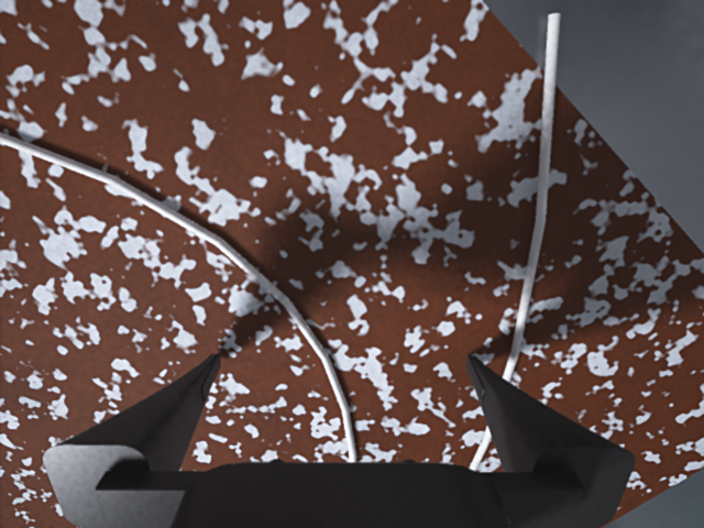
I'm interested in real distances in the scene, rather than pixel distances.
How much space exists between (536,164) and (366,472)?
0.11m

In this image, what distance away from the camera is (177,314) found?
0.534 feet

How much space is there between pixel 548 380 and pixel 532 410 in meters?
0.06

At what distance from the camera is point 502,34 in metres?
0.12

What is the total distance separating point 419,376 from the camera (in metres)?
0.17

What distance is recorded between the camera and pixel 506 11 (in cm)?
12.1

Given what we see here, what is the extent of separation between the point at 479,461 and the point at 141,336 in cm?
16.3

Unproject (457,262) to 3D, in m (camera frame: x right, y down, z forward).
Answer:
(0.040, -0.001, 0.153)

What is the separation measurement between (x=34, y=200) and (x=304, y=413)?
0.446ft

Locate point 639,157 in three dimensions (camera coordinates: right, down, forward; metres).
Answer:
(0.099, -0.037, 0.137)

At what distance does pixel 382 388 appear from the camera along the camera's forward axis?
17.7cm

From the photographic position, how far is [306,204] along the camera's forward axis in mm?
144

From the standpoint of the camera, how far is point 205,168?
14.0cm

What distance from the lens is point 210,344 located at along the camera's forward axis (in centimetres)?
16.9

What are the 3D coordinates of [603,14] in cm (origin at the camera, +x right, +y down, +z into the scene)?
(7.6, -7.6, 12.1)

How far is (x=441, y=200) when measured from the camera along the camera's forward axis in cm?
14.4
